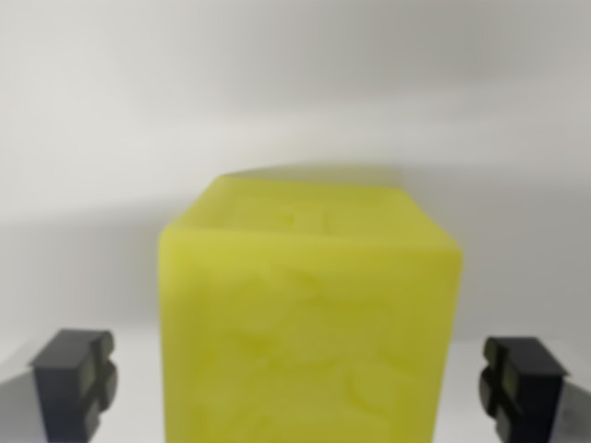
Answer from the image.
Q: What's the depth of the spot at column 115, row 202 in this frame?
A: Approximately 13.5 cm.
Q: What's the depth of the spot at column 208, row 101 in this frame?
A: Approximately 12.7 cm.
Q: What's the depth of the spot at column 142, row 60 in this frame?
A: Approximately 12.4 cm.
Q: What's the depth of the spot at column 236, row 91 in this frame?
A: Approximately 12.6 cm.
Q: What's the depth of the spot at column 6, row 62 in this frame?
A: Approximately 12.4 cm.
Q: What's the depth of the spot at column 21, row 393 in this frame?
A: Approximately 8.4 cm.
